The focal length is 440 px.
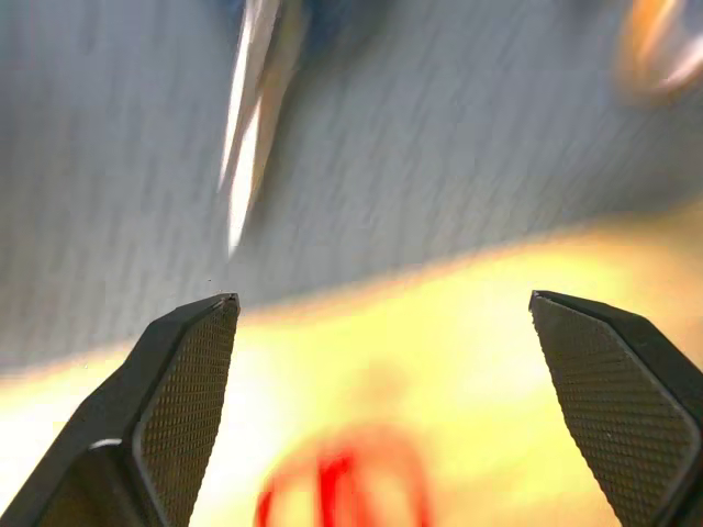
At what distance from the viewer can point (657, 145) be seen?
339 mm

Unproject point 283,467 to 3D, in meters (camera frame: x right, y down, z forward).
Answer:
(-0.036, 0.108, 0.231)

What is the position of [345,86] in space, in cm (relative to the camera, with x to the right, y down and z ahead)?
(-0.3, -8.8, 21.1)

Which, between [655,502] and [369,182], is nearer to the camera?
[655,502]

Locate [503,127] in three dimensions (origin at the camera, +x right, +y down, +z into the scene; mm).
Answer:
(94, -86, 267)

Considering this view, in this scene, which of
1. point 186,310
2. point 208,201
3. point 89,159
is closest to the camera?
point 186,310

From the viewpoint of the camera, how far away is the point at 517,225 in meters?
0.343

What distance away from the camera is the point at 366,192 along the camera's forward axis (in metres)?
0.265

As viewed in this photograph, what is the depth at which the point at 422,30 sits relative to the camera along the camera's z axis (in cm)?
20.6

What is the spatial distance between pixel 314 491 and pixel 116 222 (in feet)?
0.575

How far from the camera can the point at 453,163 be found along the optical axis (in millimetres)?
272

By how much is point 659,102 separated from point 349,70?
0.242m

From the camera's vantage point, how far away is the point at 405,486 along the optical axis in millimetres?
224

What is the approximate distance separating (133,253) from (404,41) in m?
0.184

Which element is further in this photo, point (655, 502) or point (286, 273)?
point (286, 273)

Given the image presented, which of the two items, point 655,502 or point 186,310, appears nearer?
point 655,502

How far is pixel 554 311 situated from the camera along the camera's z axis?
0.317 ft

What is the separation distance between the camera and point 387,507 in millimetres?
218

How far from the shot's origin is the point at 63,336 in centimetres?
27.0

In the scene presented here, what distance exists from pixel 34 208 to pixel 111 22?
0.100 metres

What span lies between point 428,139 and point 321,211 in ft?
0.250

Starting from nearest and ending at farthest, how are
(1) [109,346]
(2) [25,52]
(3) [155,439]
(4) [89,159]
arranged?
(3) [155,439]
(2) [25,52]
(4) [89,159]
(1) [109,346]
